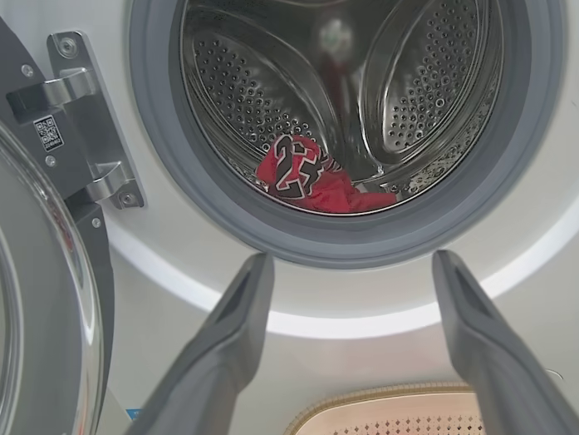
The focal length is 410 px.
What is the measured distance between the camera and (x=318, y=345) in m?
0.403

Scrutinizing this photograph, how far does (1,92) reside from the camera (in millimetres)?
228

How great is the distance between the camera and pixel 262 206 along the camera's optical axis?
1.228 feet

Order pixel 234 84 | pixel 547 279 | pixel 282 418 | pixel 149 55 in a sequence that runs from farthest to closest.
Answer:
1. pixel 234 84
2. pixel 282 418
3. pixel 547 279
4. pixel 149 55

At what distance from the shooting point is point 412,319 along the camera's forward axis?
0.390 m

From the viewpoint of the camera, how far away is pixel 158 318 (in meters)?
0.388

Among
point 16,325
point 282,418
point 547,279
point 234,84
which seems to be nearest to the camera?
point 16,325

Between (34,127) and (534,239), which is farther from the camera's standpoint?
(534,239)

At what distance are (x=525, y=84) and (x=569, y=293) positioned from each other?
21.0 centimetres

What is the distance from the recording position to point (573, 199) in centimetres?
31.8

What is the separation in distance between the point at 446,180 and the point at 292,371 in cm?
24.4

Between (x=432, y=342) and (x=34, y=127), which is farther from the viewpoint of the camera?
(x=432, y=342)

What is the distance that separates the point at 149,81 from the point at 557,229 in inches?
13.86

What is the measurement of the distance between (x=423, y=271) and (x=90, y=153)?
29.3 cm

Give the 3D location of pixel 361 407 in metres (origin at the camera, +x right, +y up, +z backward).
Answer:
(0.075, -0.196, -0.424)

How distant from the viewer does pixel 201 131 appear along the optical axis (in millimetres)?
346

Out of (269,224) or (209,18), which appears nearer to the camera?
(269,224)

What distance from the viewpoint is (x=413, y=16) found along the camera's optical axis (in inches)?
20.54

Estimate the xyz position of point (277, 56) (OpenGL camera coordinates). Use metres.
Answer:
(-0.019, 0.237, -0.596)

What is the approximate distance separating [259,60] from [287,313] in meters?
0.374

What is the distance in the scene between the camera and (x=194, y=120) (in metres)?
0.338

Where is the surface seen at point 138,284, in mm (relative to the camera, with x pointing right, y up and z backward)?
(-127, -58, -369)

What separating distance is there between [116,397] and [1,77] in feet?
1.138
